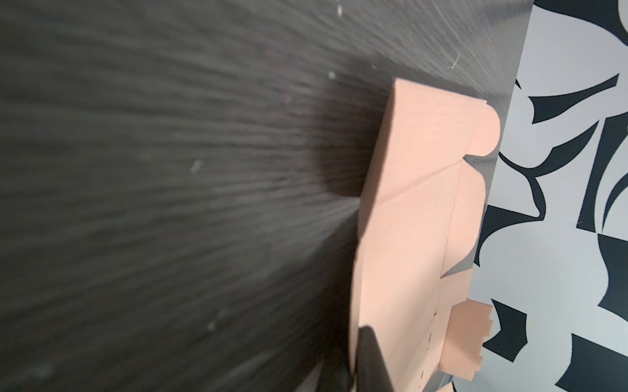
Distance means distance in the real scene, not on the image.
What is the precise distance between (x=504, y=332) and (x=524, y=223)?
200 millimetres

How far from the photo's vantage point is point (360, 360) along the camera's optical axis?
0.08 meters

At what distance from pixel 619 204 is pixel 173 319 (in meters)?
0.57

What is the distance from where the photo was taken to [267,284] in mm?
70

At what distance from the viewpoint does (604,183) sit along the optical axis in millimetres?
359

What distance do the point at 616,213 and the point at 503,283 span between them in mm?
198

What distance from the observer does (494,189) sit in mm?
458

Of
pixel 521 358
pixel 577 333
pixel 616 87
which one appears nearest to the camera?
pixel 616 87

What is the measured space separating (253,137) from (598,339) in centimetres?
61.3

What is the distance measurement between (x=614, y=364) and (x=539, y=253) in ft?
0.61

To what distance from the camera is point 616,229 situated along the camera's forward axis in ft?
1.17

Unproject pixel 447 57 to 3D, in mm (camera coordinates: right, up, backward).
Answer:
(68, 65, -128)

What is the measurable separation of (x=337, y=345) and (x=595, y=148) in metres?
0.52

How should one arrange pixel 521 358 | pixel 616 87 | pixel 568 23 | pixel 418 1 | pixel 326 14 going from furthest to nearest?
pixel 521 358, pixel 568 23, pixel 616 87, pixel 418 1, pixel 326 14

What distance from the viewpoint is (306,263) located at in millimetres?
80

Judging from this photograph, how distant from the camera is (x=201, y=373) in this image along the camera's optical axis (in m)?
0.06

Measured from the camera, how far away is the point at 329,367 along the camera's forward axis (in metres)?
0.07

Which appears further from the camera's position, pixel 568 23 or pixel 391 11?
pixel 568 23

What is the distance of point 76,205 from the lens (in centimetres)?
4.0

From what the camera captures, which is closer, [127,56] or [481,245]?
[127,56]

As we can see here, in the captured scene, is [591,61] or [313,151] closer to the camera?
[313,151]

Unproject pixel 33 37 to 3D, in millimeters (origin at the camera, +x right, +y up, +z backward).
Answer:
(-30, 16, -34)

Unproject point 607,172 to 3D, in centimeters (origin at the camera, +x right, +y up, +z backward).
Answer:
(44.4, 3.3, -35.4)
